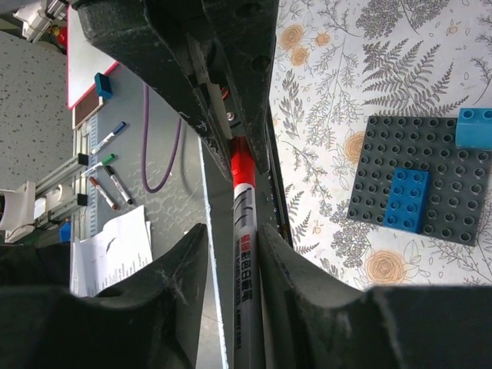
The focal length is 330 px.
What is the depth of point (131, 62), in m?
0.12
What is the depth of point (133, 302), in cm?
6.4
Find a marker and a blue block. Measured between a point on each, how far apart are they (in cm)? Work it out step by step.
Marker: pixel (91, 178), depth ≈ 79.1 cm
Blue block: pixel (478, 121), depth ≈ 30.5 cm
Offset across the image ≈ 56.9 cm
Depth offset = 79.1 - 30.5 = 48.6 cm
Straight-line distance = √(offset across the image² + depth offset²) = √(56.9² + 48.6²) = 74.8 cm
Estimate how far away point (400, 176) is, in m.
0.35
